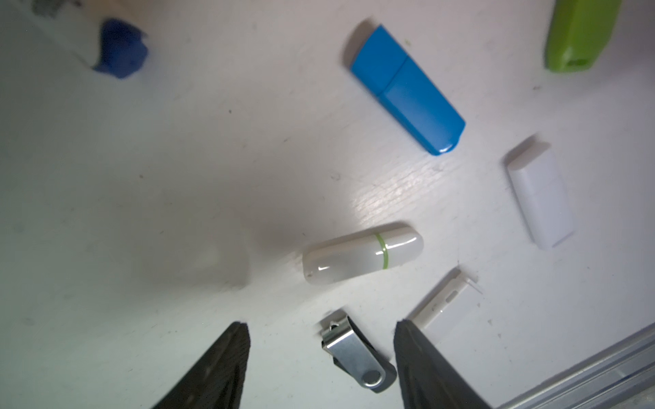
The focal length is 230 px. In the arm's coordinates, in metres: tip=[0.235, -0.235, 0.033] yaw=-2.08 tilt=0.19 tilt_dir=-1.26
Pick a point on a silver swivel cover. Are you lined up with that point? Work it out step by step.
Silver swivel cover: at (358, 357)
Where the gripper would land: (318, 288)
Error right in the image ≈ 0.021 m
Error up in the image ≈ -0.038 m
Image right, in the arm's axes = (cos(yaw), sin(yaw)) = (cos(-2.08), sin(-2.08)) = (-0.487, -0.873)
Image up, in the arm's axes = (-sin(yaw), cos(yaw)) = (0.873, -0.487)
Move = error right × image right + error up × image up = 0.021 × (-0.487, -0.873) + (-0.038) × (0.873, -0.487) = (-0.043, 0.000) m
New position = tip + move = (0.235, -0.235) + (-0.043, 0.000) = (0.192, -0.235) m
Length of the move = √((-0.043)² + 0.000²) = 0.043 m
Lined up (within 0.02 m)? 0.043 ≥ 0.02, so no
